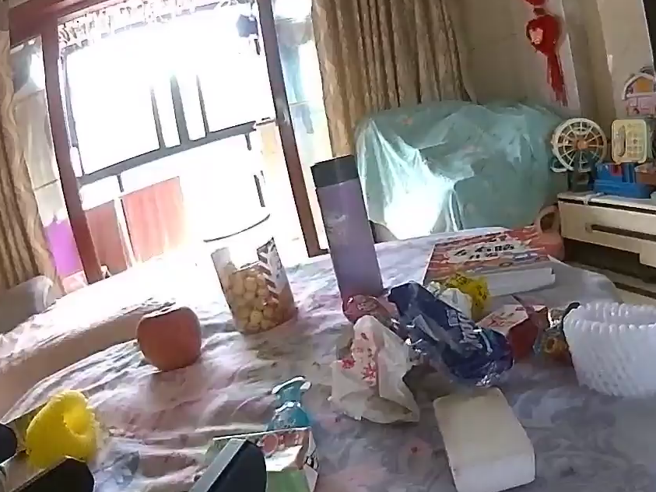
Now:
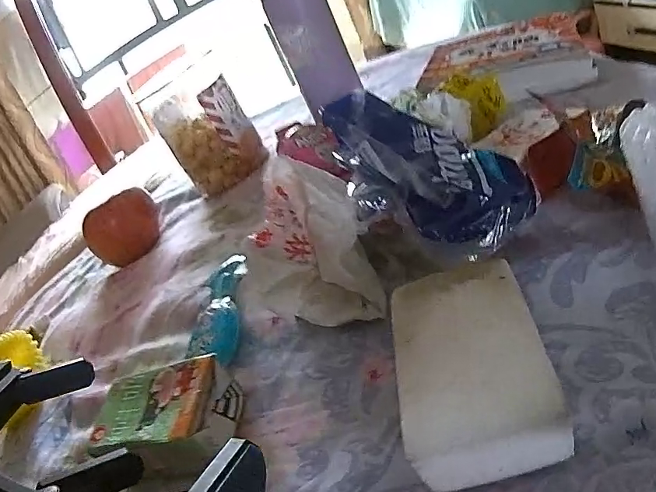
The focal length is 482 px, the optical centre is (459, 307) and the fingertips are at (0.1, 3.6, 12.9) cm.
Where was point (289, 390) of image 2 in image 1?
[355, 458]
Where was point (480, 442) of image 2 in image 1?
[489, 465]
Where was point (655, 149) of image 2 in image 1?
[584, 333]
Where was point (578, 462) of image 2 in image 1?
[536, 484]
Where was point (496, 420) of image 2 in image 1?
[497, 456]
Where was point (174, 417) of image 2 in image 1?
[286, 459]
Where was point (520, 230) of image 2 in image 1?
[501, 378]
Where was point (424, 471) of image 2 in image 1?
[459, 479]
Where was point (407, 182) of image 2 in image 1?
[444, 341]
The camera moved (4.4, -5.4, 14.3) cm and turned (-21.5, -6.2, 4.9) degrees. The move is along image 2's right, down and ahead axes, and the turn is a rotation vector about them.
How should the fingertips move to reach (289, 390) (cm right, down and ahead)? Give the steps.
Same point in image 1: (355, 458)
Lens distortion: small
Corrected for the turn = (355, 458) rotated by (21.5, 6.2, -4.9) degrees = (417, 277)
Parallax in x = 417 − 289 = 128 px
Pixels from centre = 417 − 459 = -42 px
Depth = (focal length × move right − pixels from centre × move ahead) ÷ parallax = (482 × 4.4 − (-42) × 14.3) ÷ 128 = (2120.8 − (-600.6)) ÷ 128 = 2721.4 ÷ 128 = 21.3 cm
Right of the camera ≈ -7.9 cm
Down from the camera ≈ 3.9 cm
From the fingertips = (right, down, depth) − fingertips = (-7.9, 3.9, 21.3) − (0.1, 3.6, 12.9) = (-8.0, 0.3, 8.4) cm
Between the fingers? no
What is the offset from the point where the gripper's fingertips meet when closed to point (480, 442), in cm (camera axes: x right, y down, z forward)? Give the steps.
Same point in image 1: (489, 465)
Lens distortion: small
Corrected for the turn = (489, 465) rotated by (21.5, 6.2, -4.9) degrees = (545, 274)
Parallax in y = 274 − 442 = -168 px
Pixels from centre = 274 − 307 = -33 px
Depth = (focal length × move down − pixels from centre × move ahead) ÷ parallax = (482 × (-5.4) − (-33) × 14.3) ÷ (-168) = (-2602.8 − (-471.9)) ÷ (-168) = -2130.9 ÷ (-168) = 12.7 cm
Right of the camera ≈ 0.6 cm
Down from the camera ≈ 3.7 cm
From the fingertips = (right, down, depth) − fingertips = (0.6, 3.7, 12.7) − (0.1, 3.6, 12.9) = (0.5, 0.1, -0.2) cm
Between the fingers? yes
